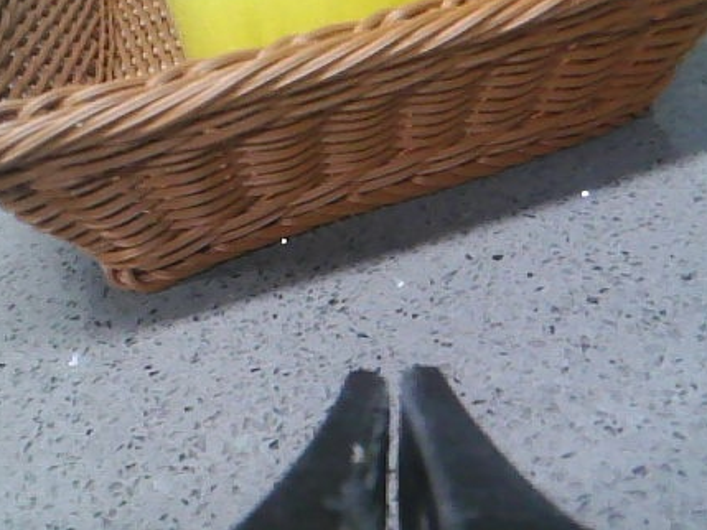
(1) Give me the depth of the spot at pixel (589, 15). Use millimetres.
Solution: 192 mm
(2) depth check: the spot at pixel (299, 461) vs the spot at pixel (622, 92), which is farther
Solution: the spot at pixel (622, 92)
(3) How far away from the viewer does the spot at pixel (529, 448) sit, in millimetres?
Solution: 161 mm
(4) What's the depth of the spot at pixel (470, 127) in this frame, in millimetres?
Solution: 221 mm
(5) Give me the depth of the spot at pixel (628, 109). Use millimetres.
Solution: 240 mm
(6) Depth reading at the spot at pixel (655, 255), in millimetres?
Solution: 198 mm
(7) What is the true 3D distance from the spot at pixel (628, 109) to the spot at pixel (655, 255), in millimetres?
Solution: 61 mm
